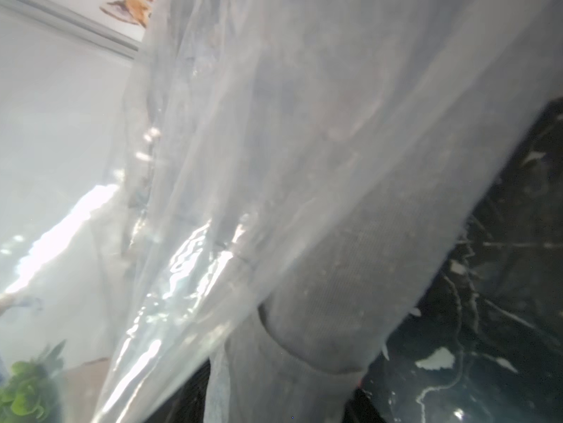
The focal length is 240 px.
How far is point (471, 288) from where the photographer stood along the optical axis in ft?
0.293

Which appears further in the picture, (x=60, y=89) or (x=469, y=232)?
(x=60, y=89)

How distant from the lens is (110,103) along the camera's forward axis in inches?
18.66

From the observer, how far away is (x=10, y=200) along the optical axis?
0.365m

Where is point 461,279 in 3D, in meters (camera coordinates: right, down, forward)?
(0.065, 0.023, 0.091)

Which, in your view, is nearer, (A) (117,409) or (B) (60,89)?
(A) (117,409)

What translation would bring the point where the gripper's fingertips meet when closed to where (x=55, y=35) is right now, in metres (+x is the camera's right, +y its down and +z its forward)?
(-0.424, -0.365, 0.323)

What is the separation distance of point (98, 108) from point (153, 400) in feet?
1.873

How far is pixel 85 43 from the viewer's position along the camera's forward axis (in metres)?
0.448

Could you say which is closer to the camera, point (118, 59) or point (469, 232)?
point (469, 232)

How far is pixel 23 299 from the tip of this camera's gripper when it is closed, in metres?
0.531

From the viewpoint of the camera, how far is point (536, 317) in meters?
0.079

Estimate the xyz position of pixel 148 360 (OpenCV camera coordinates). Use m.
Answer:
(-0.077, 0.080, 0.128)

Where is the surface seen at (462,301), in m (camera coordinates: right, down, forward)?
(0.065, 0.030, 0.091)

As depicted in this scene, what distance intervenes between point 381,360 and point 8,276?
571 millimetres

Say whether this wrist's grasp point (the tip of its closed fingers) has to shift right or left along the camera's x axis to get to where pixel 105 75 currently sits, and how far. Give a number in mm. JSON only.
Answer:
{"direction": "left", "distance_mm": 364}

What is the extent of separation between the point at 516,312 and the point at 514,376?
1.9 cm

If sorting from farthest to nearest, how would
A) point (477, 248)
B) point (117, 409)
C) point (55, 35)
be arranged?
point (55, 35) → point (477, 248) → point (117, 409)

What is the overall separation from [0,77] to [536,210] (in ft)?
2.175

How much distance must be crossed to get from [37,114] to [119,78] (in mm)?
166

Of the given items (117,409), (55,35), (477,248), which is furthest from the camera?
(55,35)

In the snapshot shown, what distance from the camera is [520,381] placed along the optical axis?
0.263 feet

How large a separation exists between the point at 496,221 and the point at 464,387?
0.056 m

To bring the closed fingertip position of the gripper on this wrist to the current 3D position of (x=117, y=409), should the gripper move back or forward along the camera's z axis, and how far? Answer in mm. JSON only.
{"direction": "back", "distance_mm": 26}

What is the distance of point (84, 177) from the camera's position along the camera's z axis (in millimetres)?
437

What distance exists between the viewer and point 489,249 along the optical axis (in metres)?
0.087

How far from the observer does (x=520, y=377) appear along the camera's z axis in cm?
8.0
